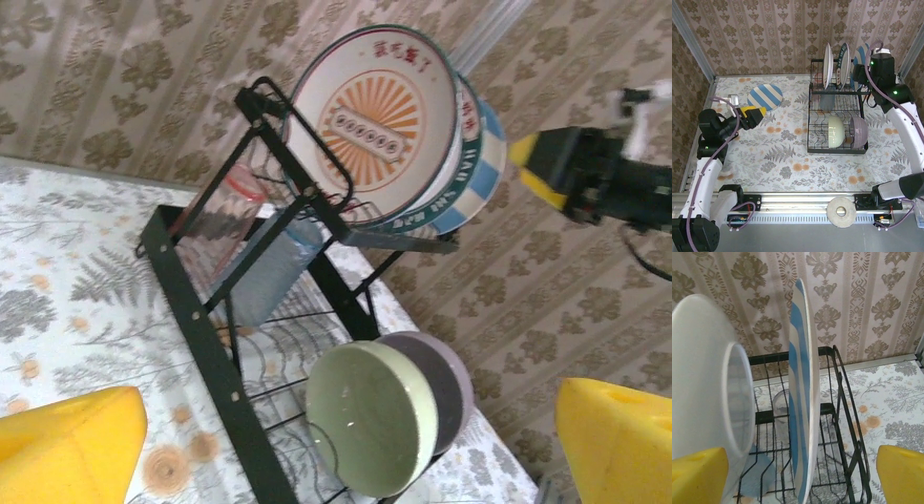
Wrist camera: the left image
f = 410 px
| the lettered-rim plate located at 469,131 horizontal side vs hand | right |
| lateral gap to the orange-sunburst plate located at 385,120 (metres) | right by 0.04 |
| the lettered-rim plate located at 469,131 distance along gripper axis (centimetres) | 36 |
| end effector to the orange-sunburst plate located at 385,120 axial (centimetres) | 35 |
